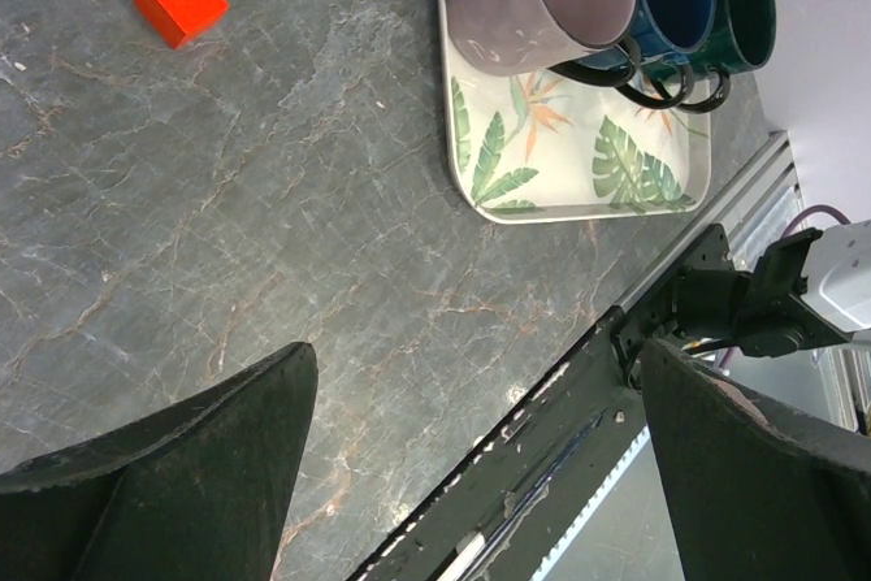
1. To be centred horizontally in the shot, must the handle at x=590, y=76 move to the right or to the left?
Left
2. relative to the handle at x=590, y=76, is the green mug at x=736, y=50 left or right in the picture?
Right
